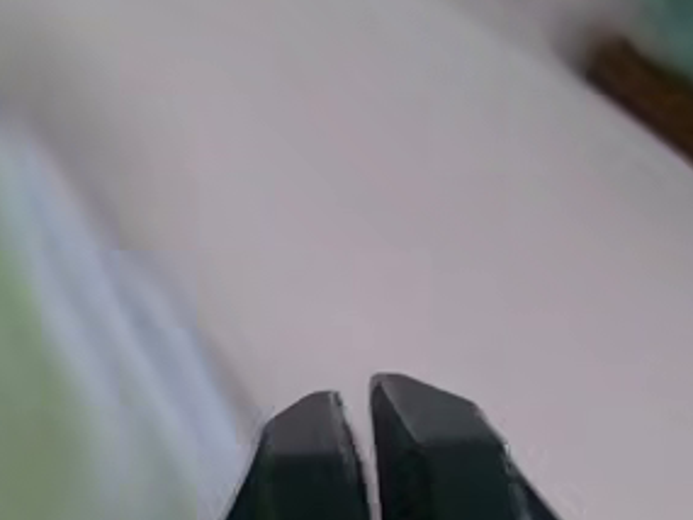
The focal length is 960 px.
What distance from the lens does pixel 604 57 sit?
0.478 m

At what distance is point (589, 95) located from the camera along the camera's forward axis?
0.480 metres

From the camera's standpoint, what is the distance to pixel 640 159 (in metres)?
0.437

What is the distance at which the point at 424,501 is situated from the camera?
7.2 cm

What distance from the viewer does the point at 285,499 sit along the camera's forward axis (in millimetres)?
70
